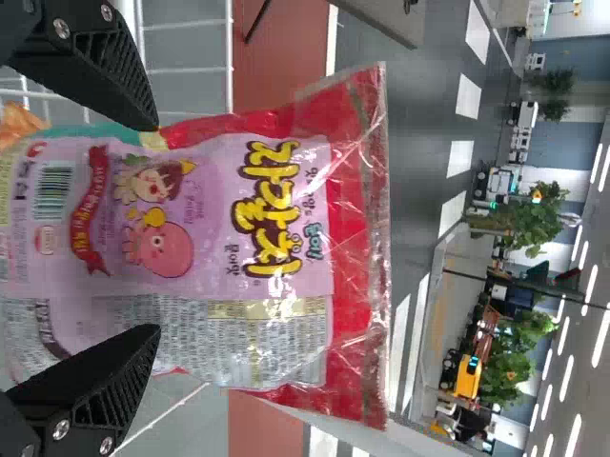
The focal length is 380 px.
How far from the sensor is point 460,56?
16.143ft

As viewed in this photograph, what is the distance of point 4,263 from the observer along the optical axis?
0.591ft

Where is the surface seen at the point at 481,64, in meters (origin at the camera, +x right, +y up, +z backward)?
(2.722, 2.568, -5.880)

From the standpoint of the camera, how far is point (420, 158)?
4.320 m

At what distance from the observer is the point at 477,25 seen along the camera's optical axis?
17.283 ft

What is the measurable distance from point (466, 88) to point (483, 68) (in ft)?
3.164

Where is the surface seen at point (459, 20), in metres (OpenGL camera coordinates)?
(1.868, 2.565, -4.618)

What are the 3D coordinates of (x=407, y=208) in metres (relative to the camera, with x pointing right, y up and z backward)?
(1.112, 0.197, -4.260)

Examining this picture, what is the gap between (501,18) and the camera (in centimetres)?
589.6

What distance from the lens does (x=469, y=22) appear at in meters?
4.951

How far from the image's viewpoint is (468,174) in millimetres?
6530

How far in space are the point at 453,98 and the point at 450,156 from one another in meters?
0.800

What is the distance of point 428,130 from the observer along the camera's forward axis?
436.3cm

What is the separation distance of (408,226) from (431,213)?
87.1cm

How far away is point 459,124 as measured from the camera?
542.8 cm
